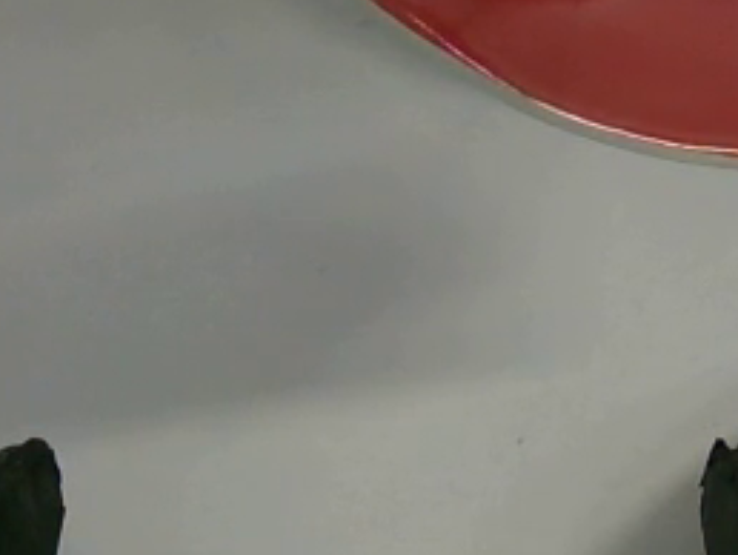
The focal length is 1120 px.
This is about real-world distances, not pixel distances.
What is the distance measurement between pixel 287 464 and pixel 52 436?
0.166ft

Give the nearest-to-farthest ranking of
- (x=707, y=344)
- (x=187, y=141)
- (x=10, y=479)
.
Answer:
1. (x=10, y=479)
2. (x=187, y=141)
3. (x=707, y=344)

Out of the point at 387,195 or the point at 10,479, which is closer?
the point at 10,479

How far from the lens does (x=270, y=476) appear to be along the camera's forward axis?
9.79 inches

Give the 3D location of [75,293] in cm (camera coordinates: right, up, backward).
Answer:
(-5.7, -0.3, -22.2)

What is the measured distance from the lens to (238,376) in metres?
0.233

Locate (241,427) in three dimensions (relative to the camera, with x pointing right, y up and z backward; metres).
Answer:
(-0.027, -0.032, -0.241)

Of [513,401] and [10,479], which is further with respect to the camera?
[513,401]

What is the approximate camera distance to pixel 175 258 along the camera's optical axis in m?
0.216

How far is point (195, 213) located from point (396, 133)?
4.1 centimetres

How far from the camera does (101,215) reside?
211 mm

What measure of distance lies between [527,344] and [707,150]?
68 mm

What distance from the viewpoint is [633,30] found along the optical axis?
0.164 meters

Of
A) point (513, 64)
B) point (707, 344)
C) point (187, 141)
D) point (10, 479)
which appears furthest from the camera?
point (707, 344)

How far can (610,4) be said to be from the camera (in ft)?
0.533

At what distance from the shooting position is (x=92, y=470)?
250 mm

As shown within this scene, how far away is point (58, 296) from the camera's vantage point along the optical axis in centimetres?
22.2

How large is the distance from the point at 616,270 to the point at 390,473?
70 millimetres

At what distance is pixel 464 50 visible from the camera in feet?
0.533

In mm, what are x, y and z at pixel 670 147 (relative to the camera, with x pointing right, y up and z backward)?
(46, 20, -170)

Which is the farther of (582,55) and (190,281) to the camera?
(190,281)

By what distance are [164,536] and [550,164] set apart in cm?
12.8
